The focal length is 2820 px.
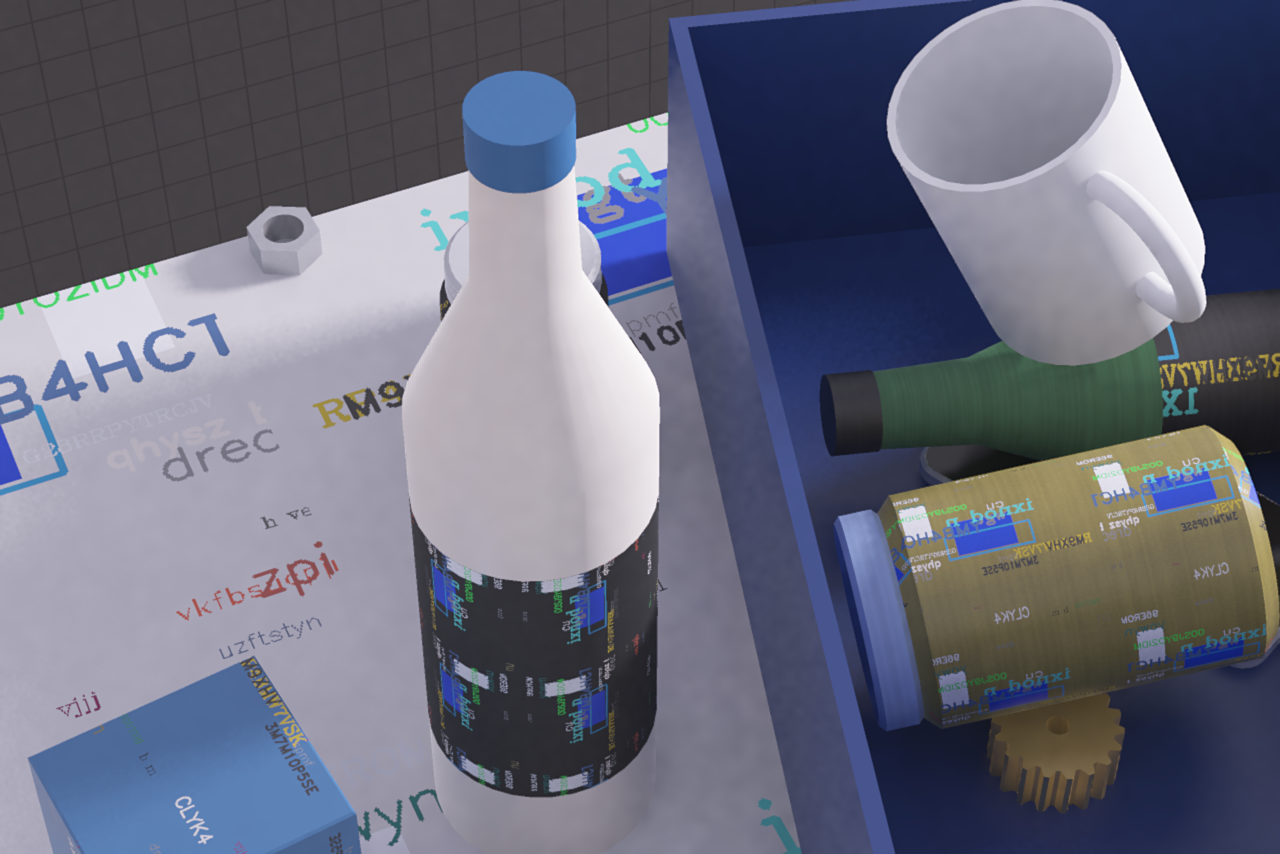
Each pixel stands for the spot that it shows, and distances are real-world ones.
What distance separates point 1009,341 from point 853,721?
0.226m

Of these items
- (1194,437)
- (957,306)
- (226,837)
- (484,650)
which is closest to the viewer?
(226,837)

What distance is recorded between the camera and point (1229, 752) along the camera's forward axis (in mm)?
970

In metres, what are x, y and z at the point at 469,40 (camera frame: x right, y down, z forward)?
(-0.083, -0.188, 1.373)

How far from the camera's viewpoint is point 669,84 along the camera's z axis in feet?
3.525

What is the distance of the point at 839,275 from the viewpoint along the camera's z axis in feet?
3.704

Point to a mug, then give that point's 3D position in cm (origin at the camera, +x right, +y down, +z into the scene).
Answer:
(1066, 214), at (14.2, -7.1, 93.7)

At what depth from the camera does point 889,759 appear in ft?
3.177

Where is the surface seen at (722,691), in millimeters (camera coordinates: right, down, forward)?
(29, 93, 992)

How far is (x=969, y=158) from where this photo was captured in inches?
39.84

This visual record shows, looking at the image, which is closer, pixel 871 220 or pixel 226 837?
pixel 226 837

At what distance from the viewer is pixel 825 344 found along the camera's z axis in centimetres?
110.3

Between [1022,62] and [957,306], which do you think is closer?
[1022,62]

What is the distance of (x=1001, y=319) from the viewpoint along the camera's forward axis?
0.999 m

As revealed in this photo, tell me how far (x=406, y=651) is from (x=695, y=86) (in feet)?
0.756

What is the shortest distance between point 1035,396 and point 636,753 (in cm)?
20.4

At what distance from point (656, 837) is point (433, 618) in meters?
0.132

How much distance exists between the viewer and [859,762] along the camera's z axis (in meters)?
0.824

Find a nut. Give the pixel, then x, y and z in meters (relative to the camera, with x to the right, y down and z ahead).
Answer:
(281, 229), at (-0.145, -0.080, 1.143)
